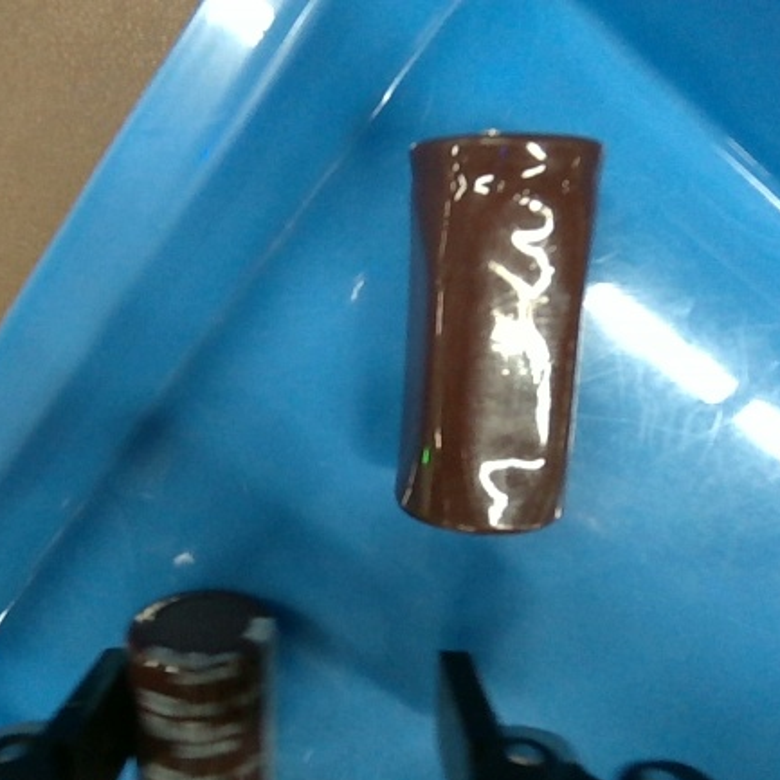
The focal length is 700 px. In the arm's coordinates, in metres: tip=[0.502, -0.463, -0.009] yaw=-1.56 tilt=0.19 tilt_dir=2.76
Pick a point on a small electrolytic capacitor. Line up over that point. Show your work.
Small electrolytic capacitor: at (202, 721)
Where the gripper would land: (286, 703)
Gap right in the image ≈ -0.011 m
Gap up in the image ≈ 0.018 m (as if seen from straight overhead; perspective puts the point's pixel below the landing spot)
Image right, in the arm's axes = (cos(yaw), sin(yaw)) = (cos(-1.56), sin(-1.56)) = (0.011, -1.000)
Image up, in the arm's axes = (-sin(yaw), cos(yaw)) = (1.000, 0.011)
Move = gap right × image right + gap up × image up = -0.011 × (0.011, -1.000) + 0.018 × (1.000, 0.011) = (0.018, 0.011) m
Target = tip + move = (0.502, -0.463) + (0.018, 0.011) = (0.520, -0.452) m
Length of the move = √(0.018² + 0.011²) = 0.021 m
Lined up already (within 0.02 m)? 0.021 ≥ 0.02, so no
